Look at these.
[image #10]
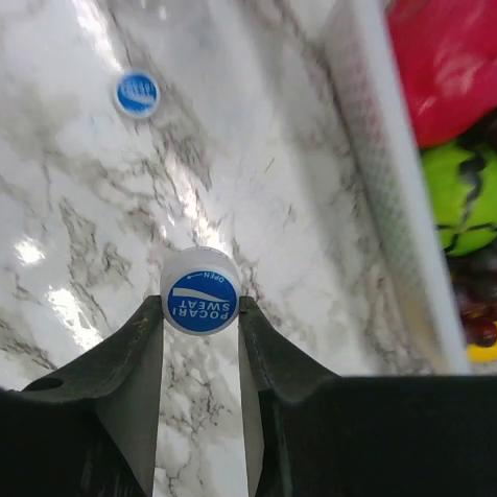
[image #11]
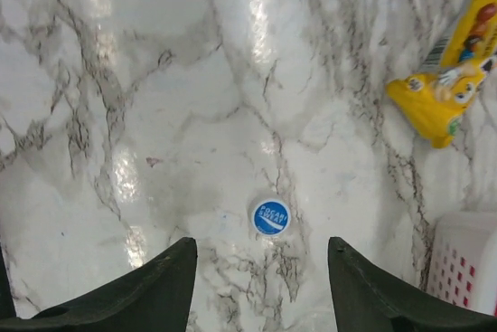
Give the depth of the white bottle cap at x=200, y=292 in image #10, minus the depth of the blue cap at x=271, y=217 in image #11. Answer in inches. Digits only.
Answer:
-4.5
